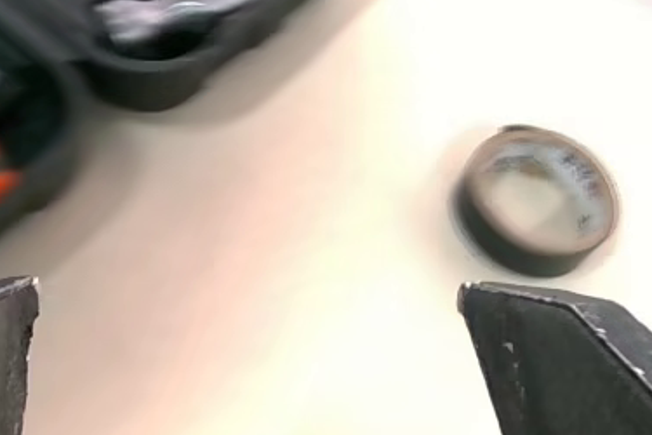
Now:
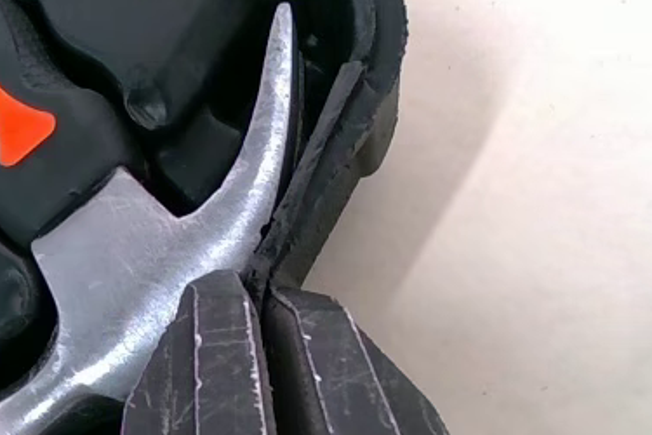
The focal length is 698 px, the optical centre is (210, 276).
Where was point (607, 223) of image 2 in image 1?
[381, 109]
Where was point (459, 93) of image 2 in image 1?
[336, 40]
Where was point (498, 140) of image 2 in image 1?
[346, 64]
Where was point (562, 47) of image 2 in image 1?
[386, 37]
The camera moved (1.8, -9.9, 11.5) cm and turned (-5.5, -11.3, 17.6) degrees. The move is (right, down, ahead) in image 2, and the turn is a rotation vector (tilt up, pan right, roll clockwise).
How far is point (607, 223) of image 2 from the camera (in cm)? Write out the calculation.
Same point in image 1: (381, 109)
Lens distortion: small
Corrected for the turn = (381, 109) rotated by (5.5, 11.3, -17.6) degrees = (465, -48)
Parallax in y = -48 - 223 = -271 px
Pixels from centre = -48 - 276 = -324 px
Depth = (focal length · move down - pixels from centre · move ahead) / parallax = (698 · (-9.9) - (-324) · 11.5) / (-271) = (-6910.2 - (-3726)) / (-271) = -3184.2 / (-271) = 11.7 cm
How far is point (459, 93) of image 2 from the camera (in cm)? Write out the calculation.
Same point in image 1: (336, 40)
Lens distortion: small
Corrected for the turn = (336, 40) rotated by (5.5, 11.3, -17.6) degrees = (394, -102)
Parallax in y = -102 - 93 = -195 px
Pixels from centre = -102 - 276 = -378 px
Depth = (focal length · move down - pixels from centre · move ahead) / parallax = (698 · (-9.9) - (-378) · 11.5) / (-195) = (-6910.2 - (-4347)) / (-195) = -2563.2 / (-195) = 13.1 cm
